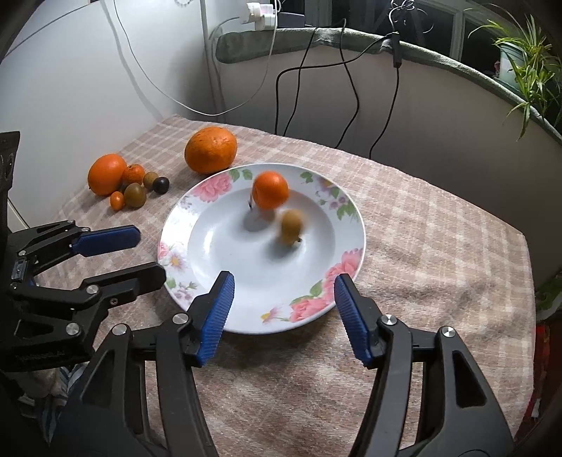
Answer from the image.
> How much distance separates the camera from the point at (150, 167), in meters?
The camera is 0.306 m from the point at (150, 167).
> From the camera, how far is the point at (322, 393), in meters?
The camera is 0.112 m from the point at (322, 393).
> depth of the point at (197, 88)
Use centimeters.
The point at (197, 88) sits about 48.5 cm away.
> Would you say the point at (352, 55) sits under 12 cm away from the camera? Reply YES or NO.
NO.
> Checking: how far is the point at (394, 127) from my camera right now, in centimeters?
Around 34.8 cm.
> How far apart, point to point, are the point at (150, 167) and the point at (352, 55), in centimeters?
About 40.8 cm apart.
